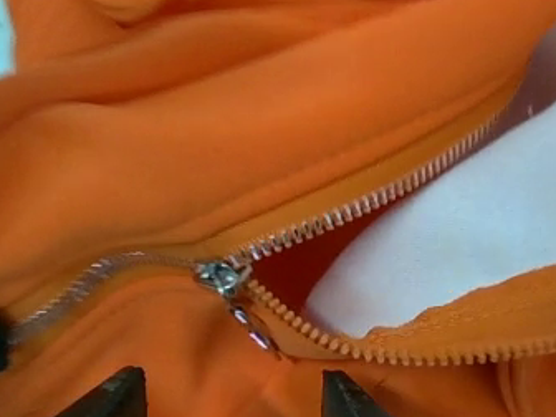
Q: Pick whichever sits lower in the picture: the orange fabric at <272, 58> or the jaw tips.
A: In the picture, the jaw tips appear lower than the orange fabric at <272, 58>.
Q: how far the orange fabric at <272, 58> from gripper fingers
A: About 0.076 m from the orange fabric at <272, 58>.
